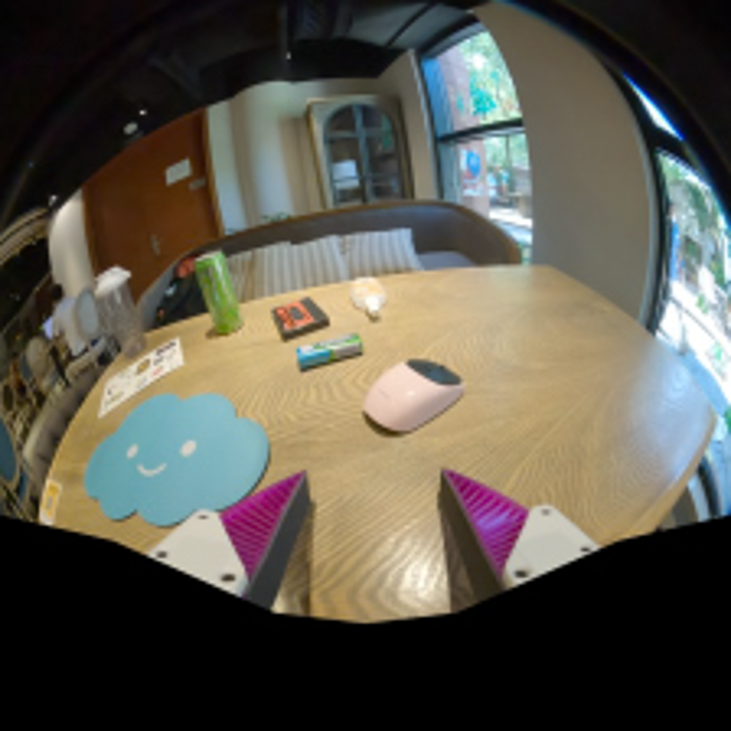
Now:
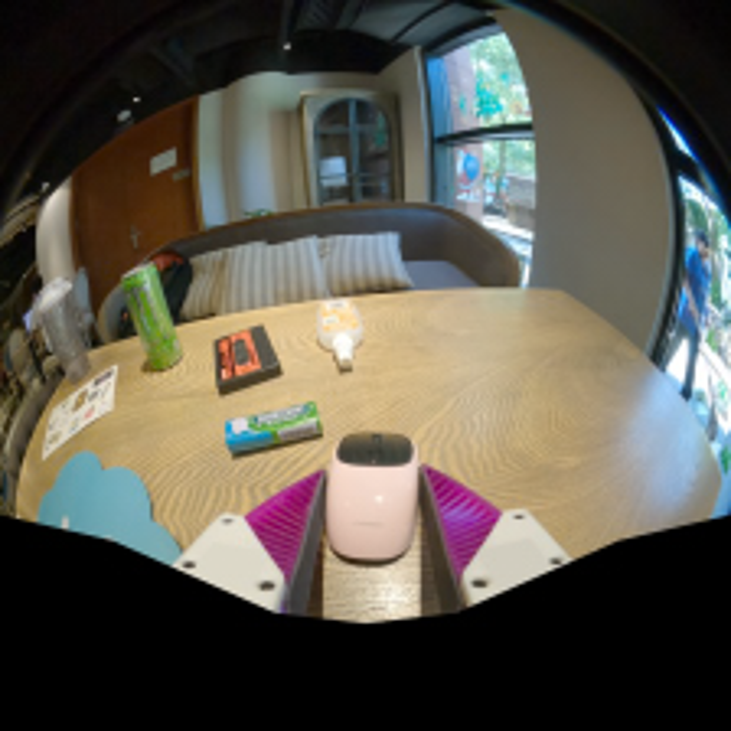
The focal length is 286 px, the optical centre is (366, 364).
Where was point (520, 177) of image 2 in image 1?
[518, 170]
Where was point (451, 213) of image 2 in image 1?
[457, 208]
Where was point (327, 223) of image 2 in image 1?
[345, 223]
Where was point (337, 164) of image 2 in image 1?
[348, 167]
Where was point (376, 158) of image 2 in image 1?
[385, 159]
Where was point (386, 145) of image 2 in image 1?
[393, 146]
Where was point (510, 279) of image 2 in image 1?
[507, 260]
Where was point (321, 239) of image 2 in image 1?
[341, 238]
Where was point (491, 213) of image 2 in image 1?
[499, 206]
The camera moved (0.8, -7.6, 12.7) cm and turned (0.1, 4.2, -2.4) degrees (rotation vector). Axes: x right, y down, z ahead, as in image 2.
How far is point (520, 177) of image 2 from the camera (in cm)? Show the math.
Same point in image 1: (518, 170)
Lens distortion: too large to triangulate
Depth ≈ 114.2 cm
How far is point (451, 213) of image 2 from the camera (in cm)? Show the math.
Same point in image 1: (457, 208)
Lens distortion: too large to triangulate
Depth ≈ 121.0 cm
